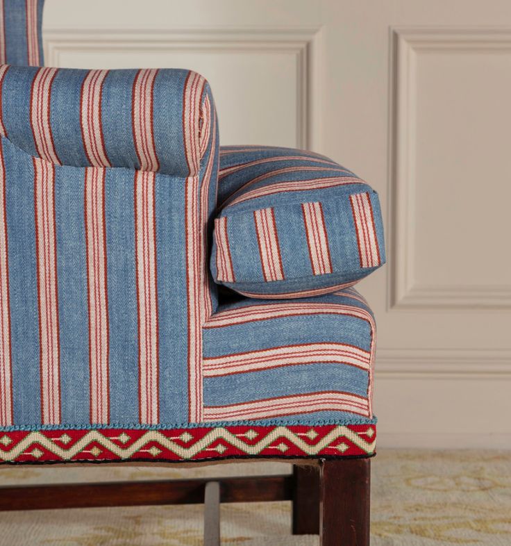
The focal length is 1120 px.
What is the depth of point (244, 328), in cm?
141.4
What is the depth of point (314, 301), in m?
1.439
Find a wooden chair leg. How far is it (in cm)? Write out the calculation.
Location: (345, 502)
Opposite edges: (344, 545), (346, 459)
Apparent size = sqrt((346 - 344)^2 + (545 - 459)^2) = 86 px
Real size: about 11.0 cm
Distance from the camera = focal length * real size / apparent size = 1120 * 11.0 / 86 = 143.3 cm
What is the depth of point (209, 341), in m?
1.411
